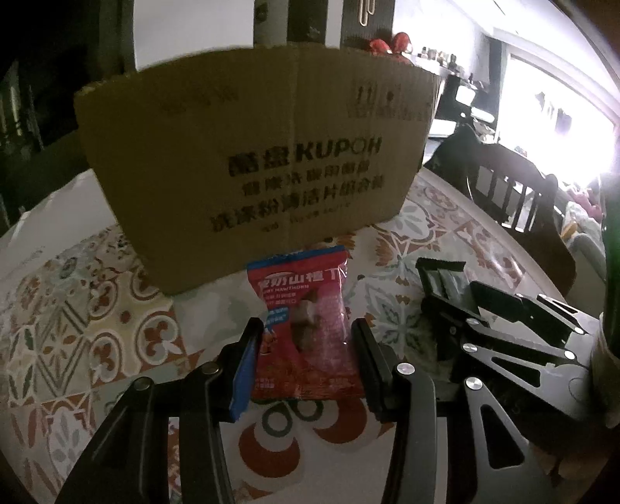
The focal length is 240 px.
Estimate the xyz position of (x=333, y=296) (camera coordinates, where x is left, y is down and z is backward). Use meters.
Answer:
(-0.013, 0.016, -0.116)

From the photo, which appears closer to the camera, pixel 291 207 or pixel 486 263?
pixel 291 207

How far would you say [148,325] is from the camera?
140mm

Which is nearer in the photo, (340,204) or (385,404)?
(385,404)

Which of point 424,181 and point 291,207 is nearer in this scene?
point 291,207

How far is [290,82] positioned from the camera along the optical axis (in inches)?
3.41

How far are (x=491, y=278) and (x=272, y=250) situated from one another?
0.210 meters

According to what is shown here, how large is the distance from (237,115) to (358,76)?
0.222ft

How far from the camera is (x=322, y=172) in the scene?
140 millimetres

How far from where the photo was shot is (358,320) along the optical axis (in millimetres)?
107

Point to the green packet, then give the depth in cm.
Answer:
[446, 279], 15.9 cm

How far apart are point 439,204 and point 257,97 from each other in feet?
0.831

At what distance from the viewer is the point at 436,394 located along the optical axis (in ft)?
0.208

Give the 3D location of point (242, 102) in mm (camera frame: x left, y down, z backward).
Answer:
(28, -71, -85)

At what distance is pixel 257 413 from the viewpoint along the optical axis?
112 millimetres

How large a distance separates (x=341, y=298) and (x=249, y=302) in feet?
0.235

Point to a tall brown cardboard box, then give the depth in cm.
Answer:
(252, 175), 11.8 cm

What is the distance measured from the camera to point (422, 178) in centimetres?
29.7

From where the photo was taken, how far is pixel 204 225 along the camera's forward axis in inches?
4.96
